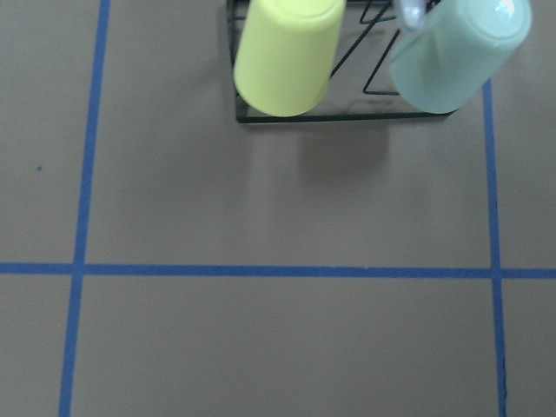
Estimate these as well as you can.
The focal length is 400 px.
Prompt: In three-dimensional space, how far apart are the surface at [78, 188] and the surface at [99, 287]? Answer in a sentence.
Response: The vector from the surface at [78, 188] to the surface at [99, 287] has a length of 96 millimeters.

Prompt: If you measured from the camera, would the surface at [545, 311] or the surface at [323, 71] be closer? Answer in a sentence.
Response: Between the surface at [545, 311] and the surface at [323, 71], the one that comes first in depth is the surface at [323, 71].

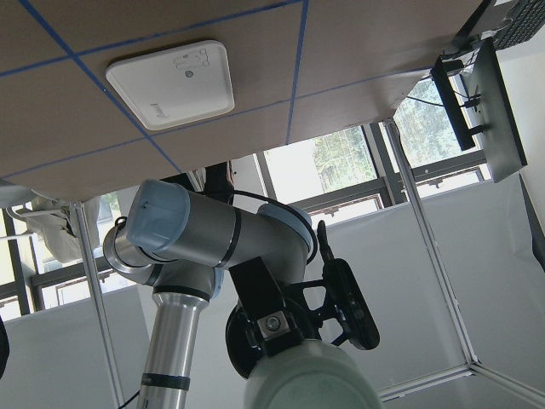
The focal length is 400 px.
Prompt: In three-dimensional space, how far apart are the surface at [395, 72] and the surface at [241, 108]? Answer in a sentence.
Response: The vector from the surface at [395, 72] to the surface at [241, 108] has a length of 426 millimeters.

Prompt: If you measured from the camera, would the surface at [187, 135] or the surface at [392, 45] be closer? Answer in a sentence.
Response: Between the surface at [187, 135] and the surface at [392, 45], the one that comes first in depth is the surface at [392, 45].

